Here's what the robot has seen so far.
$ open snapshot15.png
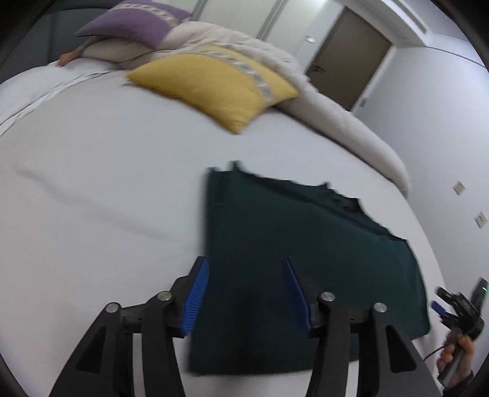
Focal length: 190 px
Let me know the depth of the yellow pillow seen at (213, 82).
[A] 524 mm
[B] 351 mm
[B] 351 mm

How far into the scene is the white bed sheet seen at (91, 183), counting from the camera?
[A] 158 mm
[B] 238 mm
[A] 158 mm

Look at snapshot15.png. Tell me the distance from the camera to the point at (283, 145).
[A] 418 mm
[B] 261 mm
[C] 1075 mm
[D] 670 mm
[A] 418 mm

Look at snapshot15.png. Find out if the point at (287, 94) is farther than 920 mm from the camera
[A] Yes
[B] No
[B] No

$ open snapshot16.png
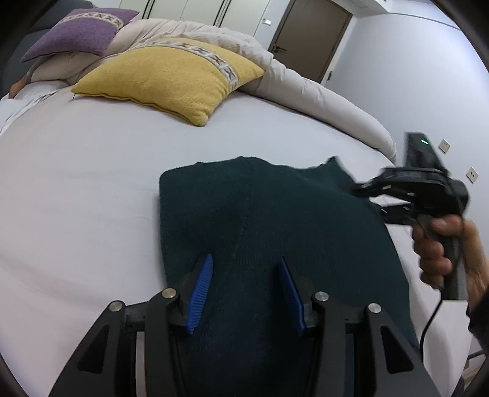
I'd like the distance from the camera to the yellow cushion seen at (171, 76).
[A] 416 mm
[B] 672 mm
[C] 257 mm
[C] 257 mm

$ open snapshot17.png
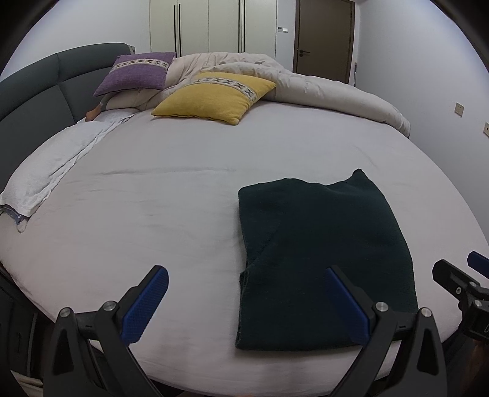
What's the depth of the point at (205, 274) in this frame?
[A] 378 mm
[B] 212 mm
[B] 212 mm

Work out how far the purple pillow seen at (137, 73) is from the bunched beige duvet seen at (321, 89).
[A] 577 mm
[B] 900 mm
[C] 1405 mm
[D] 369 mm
[B] 900 mm

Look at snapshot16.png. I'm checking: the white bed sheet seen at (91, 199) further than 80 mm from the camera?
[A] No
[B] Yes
[B] Yes

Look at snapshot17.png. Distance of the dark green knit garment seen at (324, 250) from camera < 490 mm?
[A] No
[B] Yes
[B] Yes

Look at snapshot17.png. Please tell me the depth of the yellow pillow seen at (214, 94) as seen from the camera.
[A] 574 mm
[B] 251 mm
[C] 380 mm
[A] 574 mm

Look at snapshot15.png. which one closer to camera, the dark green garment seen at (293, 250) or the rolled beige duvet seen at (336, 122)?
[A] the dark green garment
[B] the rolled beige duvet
[A] the dark green garment

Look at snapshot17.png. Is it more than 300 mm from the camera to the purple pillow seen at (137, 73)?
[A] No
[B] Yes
[B] Yes

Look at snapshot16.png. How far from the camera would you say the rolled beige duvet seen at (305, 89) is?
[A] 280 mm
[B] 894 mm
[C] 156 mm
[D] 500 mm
[D] 500 mm

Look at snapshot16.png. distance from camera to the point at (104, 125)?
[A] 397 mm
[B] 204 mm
[B] 204 mm

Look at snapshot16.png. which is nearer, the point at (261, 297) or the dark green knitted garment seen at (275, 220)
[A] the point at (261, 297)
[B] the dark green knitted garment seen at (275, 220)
[A] the point at (261, 297)

